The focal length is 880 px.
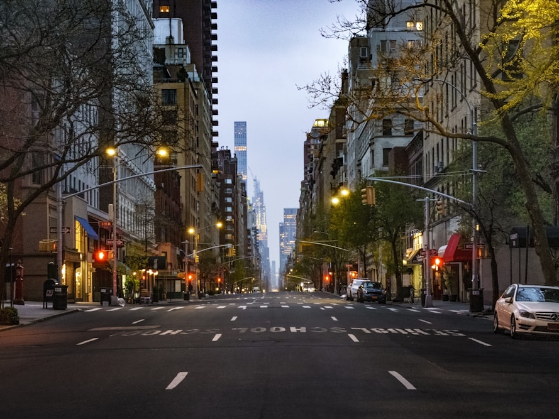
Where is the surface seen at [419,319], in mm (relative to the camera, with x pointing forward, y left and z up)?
(35305, -5606, -4400)

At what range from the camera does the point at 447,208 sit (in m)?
70.1

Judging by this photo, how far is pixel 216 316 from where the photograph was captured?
35685 mm

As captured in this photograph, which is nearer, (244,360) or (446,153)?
(244,360)

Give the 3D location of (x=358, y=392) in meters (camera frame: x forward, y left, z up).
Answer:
(12.93, -1.16, -2.68)

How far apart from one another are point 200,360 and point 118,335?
9.10 meters

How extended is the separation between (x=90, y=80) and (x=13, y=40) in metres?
4.03

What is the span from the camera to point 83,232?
6891cm

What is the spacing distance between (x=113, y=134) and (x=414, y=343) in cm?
1214

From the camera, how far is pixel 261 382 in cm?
1411

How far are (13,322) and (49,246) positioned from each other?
1227 cm

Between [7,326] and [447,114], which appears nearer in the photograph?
[7,326]

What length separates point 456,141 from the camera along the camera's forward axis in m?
63.5

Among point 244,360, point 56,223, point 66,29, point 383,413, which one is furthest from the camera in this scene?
point 56,223

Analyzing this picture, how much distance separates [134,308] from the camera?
4976 cm

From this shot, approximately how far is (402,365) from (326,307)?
92.5ft

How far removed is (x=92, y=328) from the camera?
30330 millimetres

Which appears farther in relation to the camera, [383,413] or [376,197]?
[376,197]

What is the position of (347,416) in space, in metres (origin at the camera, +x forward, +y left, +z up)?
(10.67, -0.82, -2.50)

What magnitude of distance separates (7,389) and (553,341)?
54.3 feet

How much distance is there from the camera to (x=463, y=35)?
28.9 meters

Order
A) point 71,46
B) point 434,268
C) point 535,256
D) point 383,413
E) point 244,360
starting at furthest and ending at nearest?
1. point 434,268
2. point 535,256
3. point 71,46
4. point 244,360
5. point 383,413

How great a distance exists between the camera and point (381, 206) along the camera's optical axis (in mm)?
73632
